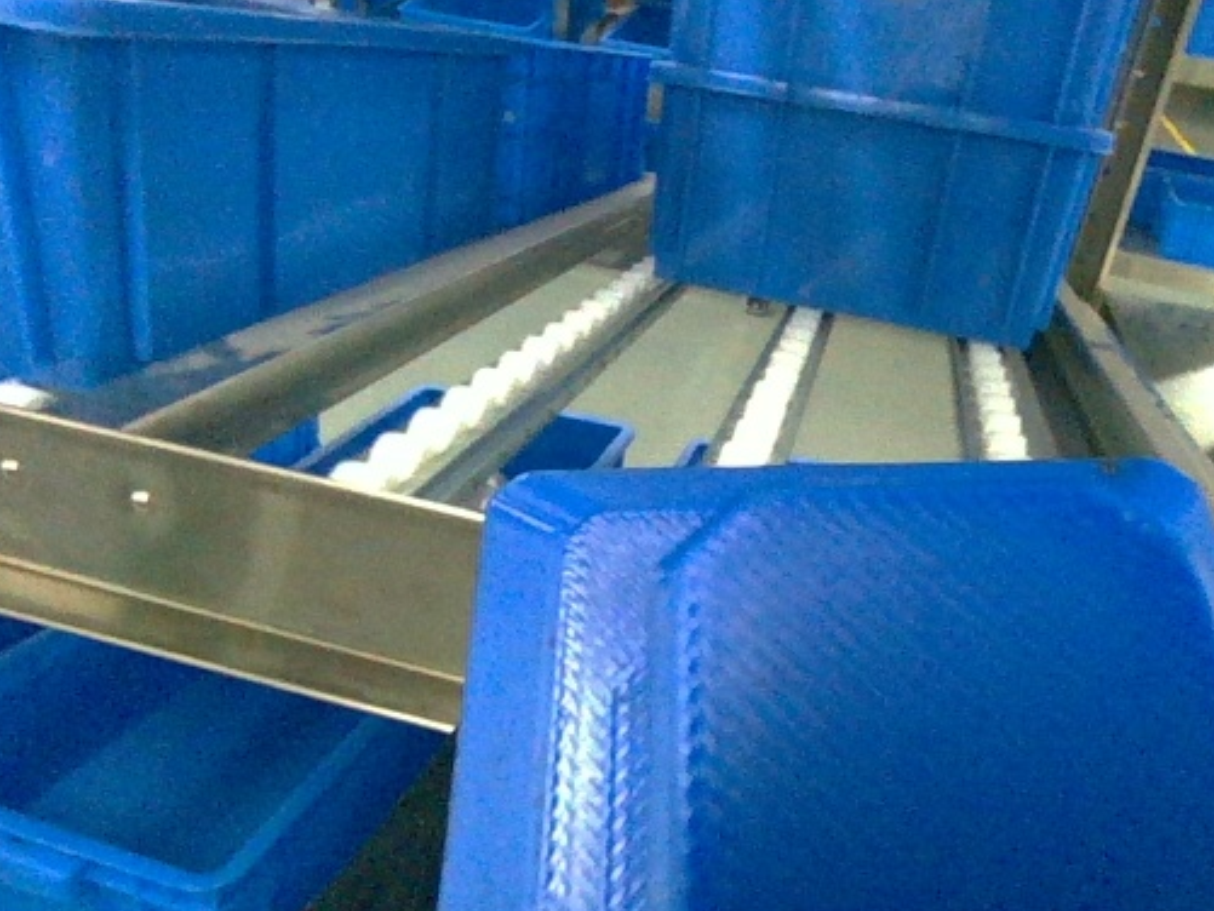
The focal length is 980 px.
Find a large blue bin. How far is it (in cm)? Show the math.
Location: (875, 156)
Edges: (675, 62), (1103, 116)
Apparent size = √((1103 - 675)² + (116 - 62)²) = 431 px
Actual size ≈ 32.1 cm
Distance from the camera = focal length · actual size / apparent size = 980 · 32.1 / 431 = 73.0 cm
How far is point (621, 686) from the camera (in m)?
0.07
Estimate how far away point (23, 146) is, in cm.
40.1
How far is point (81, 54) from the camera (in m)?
0.39
